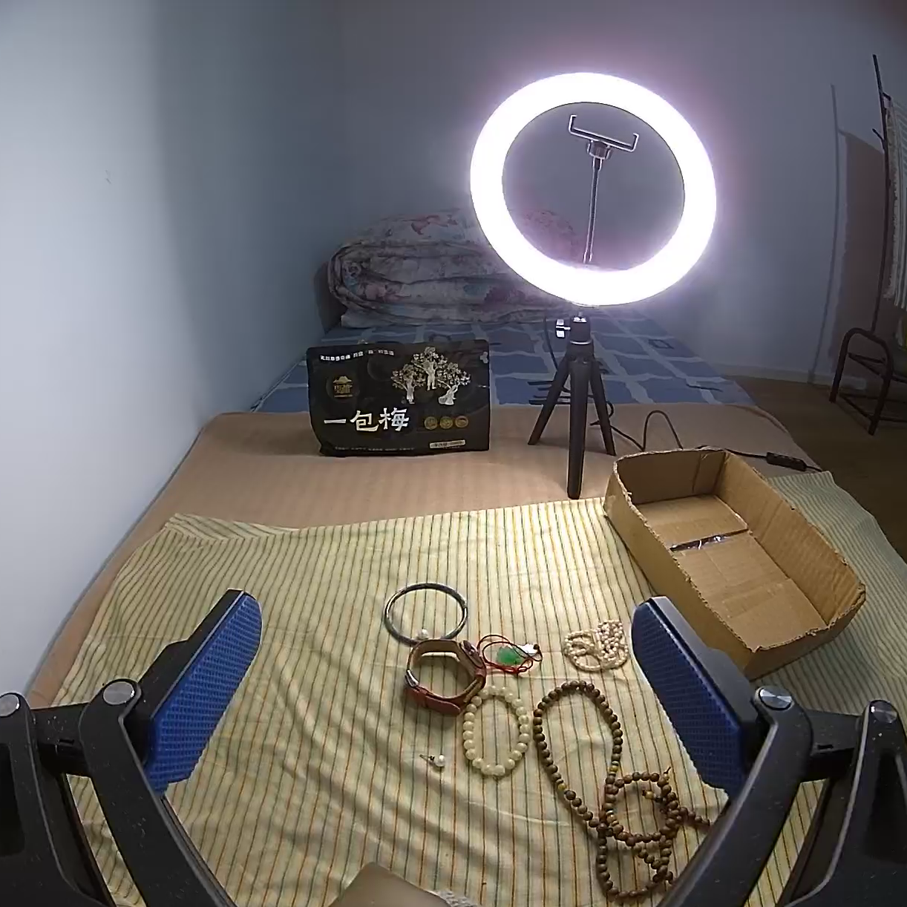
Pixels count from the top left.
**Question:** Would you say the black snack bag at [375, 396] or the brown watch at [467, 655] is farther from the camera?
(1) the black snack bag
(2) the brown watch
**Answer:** 1

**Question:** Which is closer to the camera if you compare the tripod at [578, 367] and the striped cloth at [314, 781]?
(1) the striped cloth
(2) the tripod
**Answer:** 1

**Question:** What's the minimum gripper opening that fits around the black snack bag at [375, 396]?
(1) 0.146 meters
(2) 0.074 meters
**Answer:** 1

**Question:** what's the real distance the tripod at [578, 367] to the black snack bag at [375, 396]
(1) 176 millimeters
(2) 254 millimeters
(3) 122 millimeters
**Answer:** 2

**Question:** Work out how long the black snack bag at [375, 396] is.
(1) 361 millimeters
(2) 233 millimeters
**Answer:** 2

